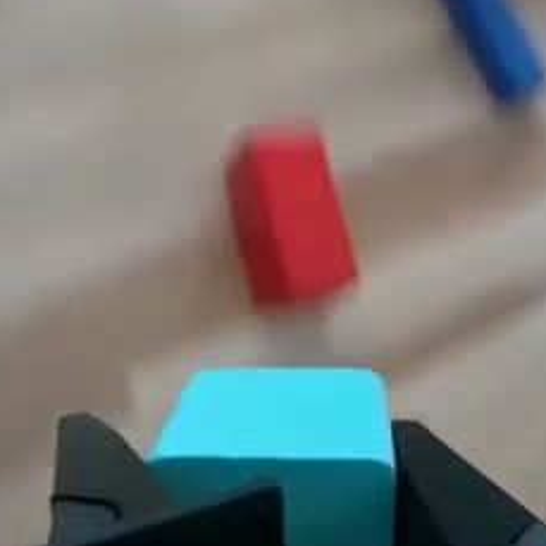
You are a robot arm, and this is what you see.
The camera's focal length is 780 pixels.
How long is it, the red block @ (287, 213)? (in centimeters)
around 6.4 centimeters

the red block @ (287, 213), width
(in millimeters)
I'd say 39 millimeters.

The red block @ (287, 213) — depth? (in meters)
Somewhere near 0.267 meters.

